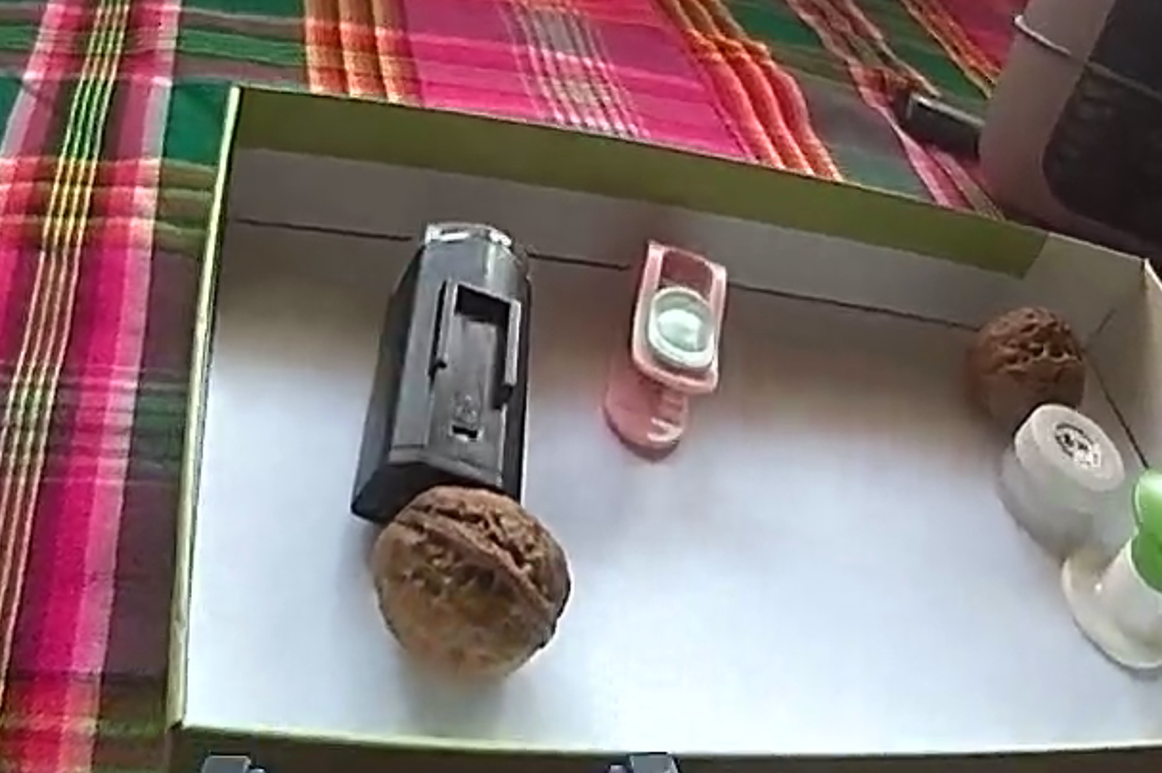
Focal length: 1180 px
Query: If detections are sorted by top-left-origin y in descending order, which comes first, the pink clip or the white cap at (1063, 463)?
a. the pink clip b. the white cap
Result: b
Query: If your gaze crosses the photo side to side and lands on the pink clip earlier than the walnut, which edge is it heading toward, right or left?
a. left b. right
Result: a
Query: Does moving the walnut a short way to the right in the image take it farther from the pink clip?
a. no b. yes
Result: a
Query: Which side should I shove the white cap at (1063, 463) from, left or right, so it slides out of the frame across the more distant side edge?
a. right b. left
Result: a
